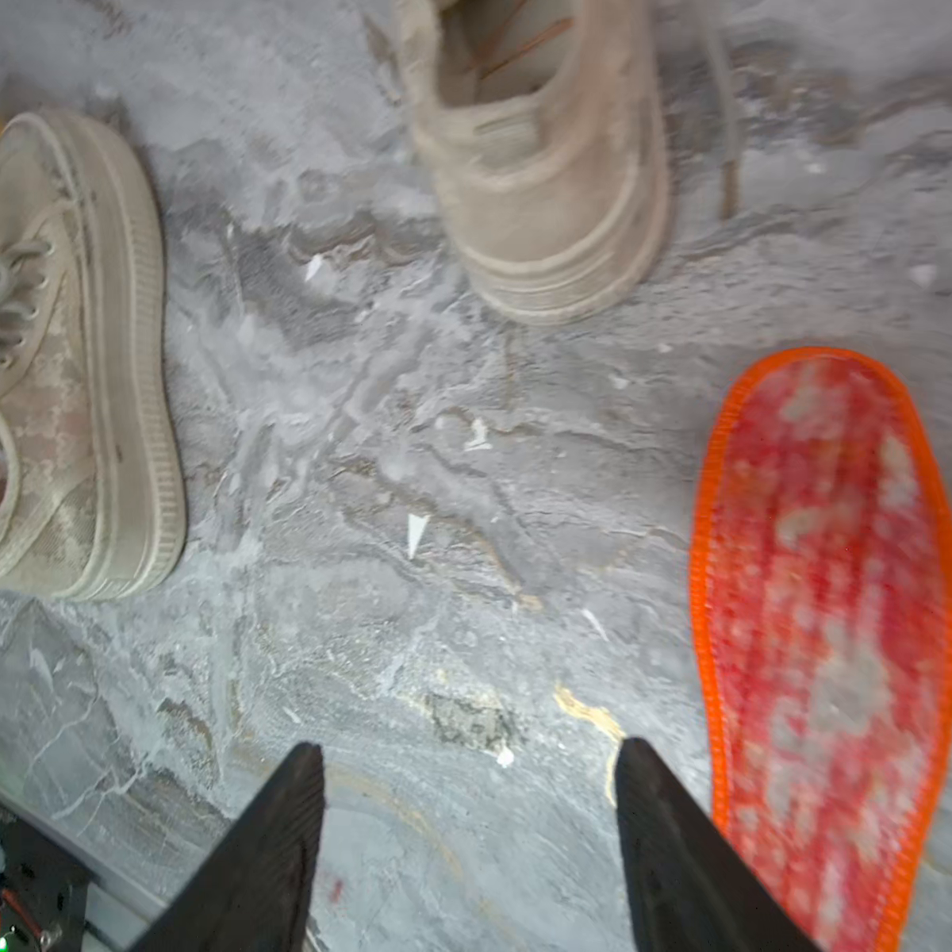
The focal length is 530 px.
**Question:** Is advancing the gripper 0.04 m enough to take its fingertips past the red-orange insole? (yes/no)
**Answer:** No

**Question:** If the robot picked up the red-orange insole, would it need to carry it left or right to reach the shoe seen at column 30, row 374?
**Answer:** left

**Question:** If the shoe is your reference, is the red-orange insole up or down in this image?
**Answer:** down

